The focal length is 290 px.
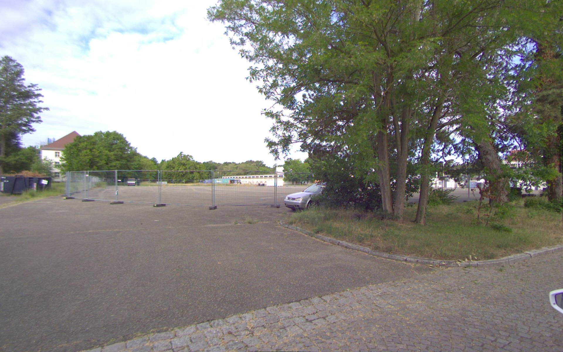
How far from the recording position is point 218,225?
369 inches

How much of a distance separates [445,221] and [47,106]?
9298cm

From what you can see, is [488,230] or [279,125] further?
[279,125]

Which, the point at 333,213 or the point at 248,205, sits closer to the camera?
the point at 333,213

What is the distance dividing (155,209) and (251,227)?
6703mm

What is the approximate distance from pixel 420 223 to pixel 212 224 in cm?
669

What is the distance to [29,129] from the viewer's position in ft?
241

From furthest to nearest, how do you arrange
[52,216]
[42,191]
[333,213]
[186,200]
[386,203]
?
[42,191], [186,200], [52,216], [333,213], [386,203]

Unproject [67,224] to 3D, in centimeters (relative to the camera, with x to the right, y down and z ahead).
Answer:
(-677, 139, 903)

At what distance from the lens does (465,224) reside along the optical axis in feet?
27.3

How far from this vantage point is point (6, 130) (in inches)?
2642

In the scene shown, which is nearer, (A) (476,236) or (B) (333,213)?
(A) (476,236)

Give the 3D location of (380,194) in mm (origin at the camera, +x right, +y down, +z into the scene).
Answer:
(3196, 518, 9567)

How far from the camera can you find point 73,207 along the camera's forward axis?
13809 millimetres

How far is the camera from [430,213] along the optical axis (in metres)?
11.9

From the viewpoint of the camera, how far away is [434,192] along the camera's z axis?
1619cm

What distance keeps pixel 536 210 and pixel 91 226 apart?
51.4 ft

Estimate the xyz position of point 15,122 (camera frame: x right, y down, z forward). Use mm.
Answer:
(-63215, -12710, 68199)

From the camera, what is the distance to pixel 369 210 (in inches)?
388

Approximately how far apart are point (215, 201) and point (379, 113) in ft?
39.0

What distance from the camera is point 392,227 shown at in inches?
308

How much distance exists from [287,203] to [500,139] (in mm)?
15567

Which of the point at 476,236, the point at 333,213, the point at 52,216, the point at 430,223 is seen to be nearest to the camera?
the point at 476,236
